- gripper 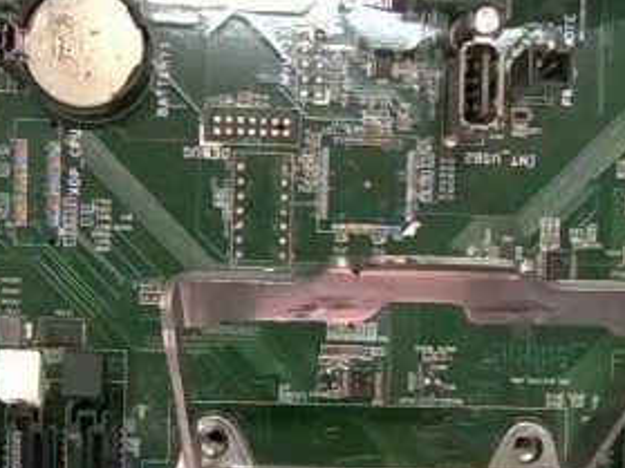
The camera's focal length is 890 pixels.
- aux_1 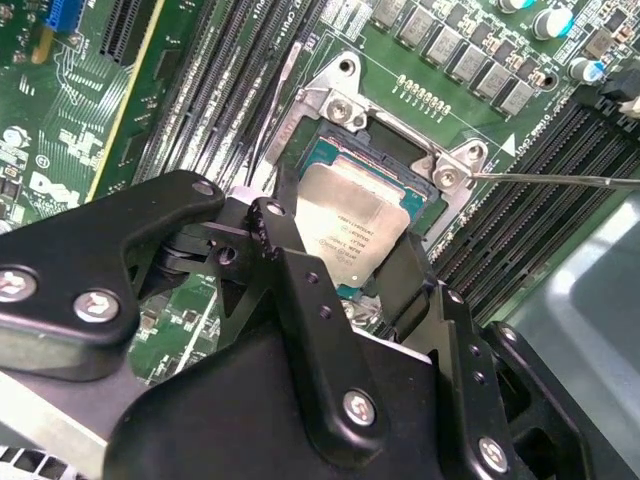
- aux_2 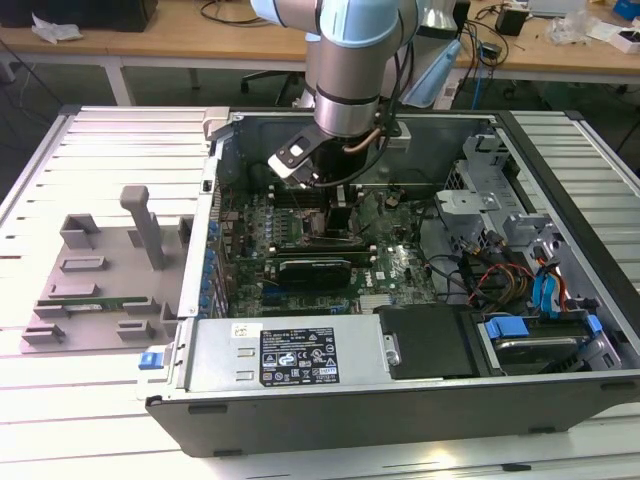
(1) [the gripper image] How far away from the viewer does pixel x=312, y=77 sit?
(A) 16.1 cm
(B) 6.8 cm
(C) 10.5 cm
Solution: A
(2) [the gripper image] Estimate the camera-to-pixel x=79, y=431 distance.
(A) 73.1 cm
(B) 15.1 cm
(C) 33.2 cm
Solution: B
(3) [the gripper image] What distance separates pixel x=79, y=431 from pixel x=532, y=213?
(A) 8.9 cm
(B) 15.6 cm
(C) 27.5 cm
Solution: A
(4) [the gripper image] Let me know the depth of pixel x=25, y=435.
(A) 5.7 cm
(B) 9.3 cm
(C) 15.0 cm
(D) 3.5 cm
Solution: C
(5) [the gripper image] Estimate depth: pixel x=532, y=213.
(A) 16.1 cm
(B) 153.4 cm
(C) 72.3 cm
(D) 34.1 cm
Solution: A
